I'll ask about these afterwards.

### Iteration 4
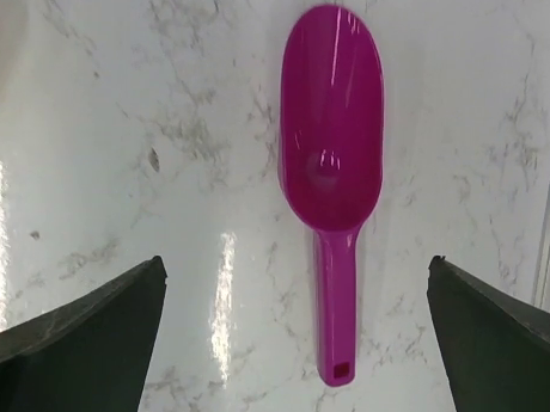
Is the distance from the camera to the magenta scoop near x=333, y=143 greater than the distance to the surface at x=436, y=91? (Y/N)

N

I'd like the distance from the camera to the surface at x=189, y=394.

12.2 in

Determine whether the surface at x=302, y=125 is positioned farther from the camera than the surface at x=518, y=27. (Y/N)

N


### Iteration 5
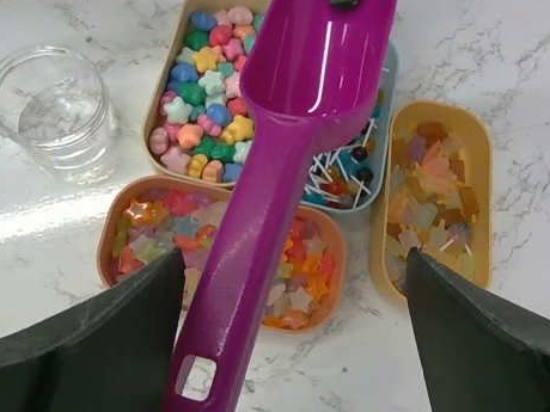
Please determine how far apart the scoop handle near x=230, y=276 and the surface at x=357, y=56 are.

5.1 in

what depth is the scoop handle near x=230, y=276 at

5.8 in

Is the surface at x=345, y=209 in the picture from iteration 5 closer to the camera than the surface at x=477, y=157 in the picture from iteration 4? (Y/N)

N


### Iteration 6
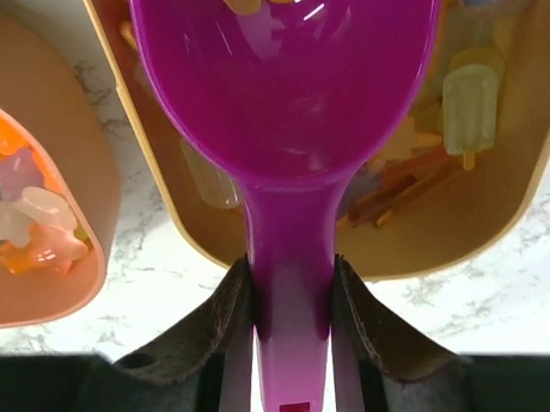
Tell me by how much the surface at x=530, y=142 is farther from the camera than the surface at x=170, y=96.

1.0 in


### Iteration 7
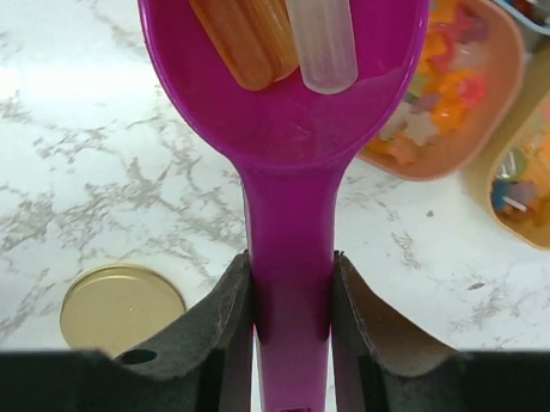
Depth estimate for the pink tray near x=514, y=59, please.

9.7 in

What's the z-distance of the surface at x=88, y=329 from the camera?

13.0 in

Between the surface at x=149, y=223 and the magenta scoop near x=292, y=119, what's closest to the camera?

the magenta scoop near x=292, y=119

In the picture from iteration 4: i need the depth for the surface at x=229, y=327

12.1 in

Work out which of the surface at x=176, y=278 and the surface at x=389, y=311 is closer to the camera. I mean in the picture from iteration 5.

the surface at x=176, y=278

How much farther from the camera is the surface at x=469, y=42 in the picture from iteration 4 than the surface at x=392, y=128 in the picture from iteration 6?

8.0 in

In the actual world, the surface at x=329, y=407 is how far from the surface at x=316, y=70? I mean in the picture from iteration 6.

11.5 in

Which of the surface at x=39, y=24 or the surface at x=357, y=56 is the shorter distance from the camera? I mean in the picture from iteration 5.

the surface at x=357, y=56

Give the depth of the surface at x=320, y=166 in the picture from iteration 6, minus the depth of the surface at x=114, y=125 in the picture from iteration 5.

-12.5 in

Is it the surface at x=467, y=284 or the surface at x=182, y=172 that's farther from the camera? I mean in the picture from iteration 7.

the surface at x=467, y=284

